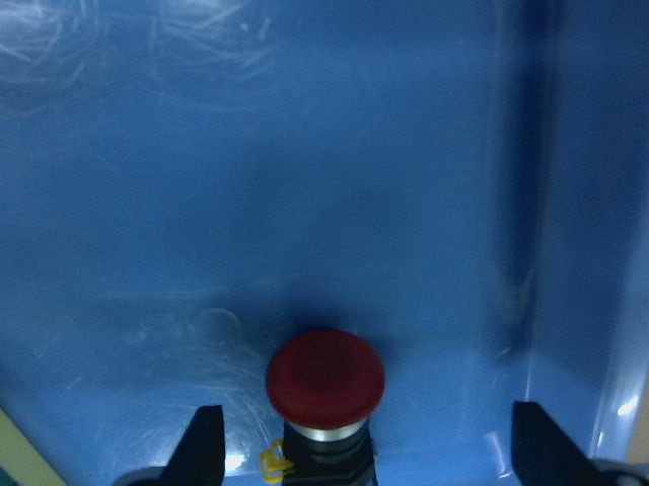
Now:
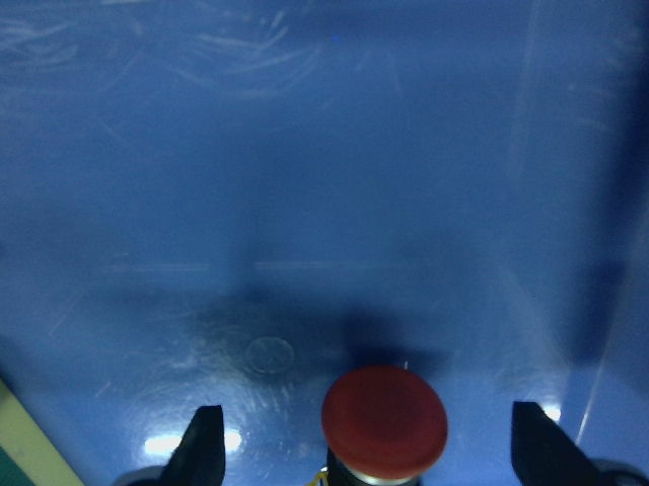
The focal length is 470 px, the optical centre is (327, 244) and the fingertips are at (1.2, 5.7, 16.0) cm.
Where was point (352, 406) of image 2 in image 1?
[295, 367]
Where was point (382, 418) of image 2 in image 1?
[323, 376]
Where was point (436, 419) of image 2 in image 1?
[373, 372]
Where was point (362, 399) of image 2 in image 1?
[304, 360]
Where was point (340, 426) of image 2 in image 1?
[282, 386]
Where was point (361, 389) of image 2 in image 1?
[304, 352]
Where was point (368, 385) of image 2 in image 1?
[310, 348]
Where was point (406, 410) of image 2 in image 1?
[345, 367]
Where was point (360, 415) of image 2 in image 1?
[302, 375]
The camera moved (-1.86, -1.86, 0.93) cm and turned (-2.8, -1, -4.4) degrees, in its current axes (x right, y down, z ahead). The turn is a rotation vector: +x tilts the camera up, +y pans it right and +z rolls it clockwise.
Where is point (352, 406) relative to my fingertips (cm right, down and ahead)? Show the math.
Match in image 1: (295, 367)
Lens distortion: small
Without the rotation = (295, 367) rotated by (2.8, 1, 4.4) degrees = (295, 340)
Disparity in y = 340 - 406 = -66 px
Pixels from centre = 340 - 244 = 96 px
Depth = (focal length * move down - pixels from centre * move ahead) / disparity = (470 * (-1.86) - 96 * 0.93) / (-66) = (-874.2 - 89.28) / (-66) = -963.48 / (-66) = 14.6 cm
Right of the camera = (x - centre x) * depth / focal length = (352 - 327) * 14.6 / 470 = 0.8 cm
Down from the camera = (y - centre y) * depth / focal length = (406 - 244) * 14.6 / 470 = 5.0 cm
From the fingertips = (right, down, depth) - fingertips = (0.8, 5.0, 14.6) - (1.2, 5.7, 16.0) = (-0.4, -0.7, -1.4) cm
Is that point where the fingertips would close? yes
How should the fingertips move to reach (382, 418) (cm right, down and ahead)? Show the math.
Match in image 1: (323, 376)
Lens distortion: small
Without the rotation = (323, 376) rotated by (2.8, 1, 4.4) degrees = (322, 351)
Disparity in y = 351 - 418 = -67 px
Pixels from centre = 351 - 244 = 107 px
Depth = (focal length * move down - pixels from centre * move ahead) / disparity = (470 * (-1.86) - 107 * 0.93) / (-67) = (-874.2 - 99.51) / (-67) = -973.71 / (-67) = 14.5 cm
Right of the camera = (x - centre x) * depth / focal length = (382 - 327) * 14.5 / 470 = 1.7 cm
Down from the camera = (y - centre y) * depth / focal length = (418 - 244) * 14.5 / 470 = 5.4 cm
From the fingertips = (right, down, depth) - fingertips = (1.7, 5.4, 14.5) - (1.2, 5.7, 16.0) = (0.5, -0.3, -1.5) cm
Is that point where the fingertips would close? yes
